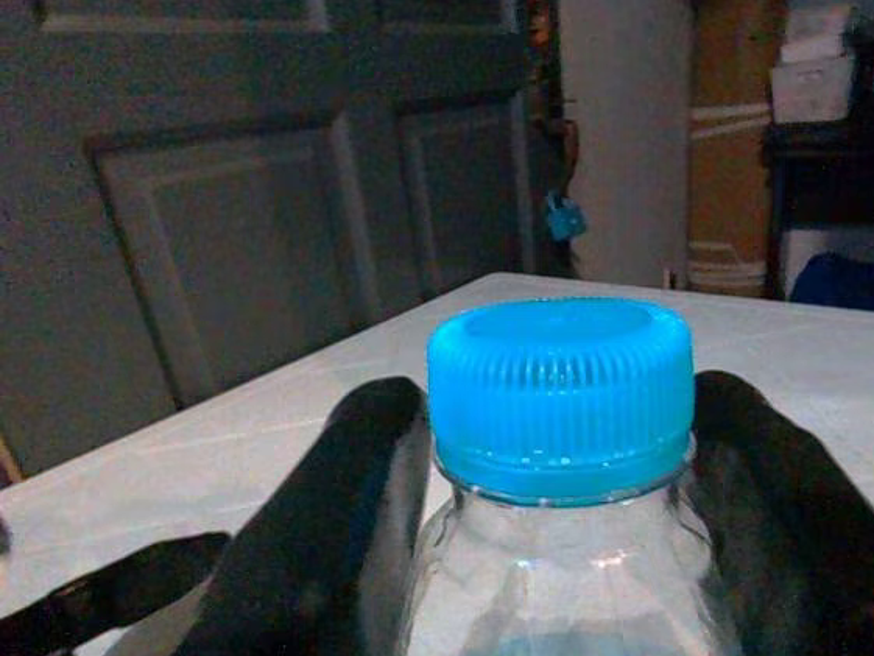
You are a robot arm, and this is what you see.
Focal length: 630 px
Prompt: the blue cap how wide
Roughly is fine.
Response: approximately 0.03 metres

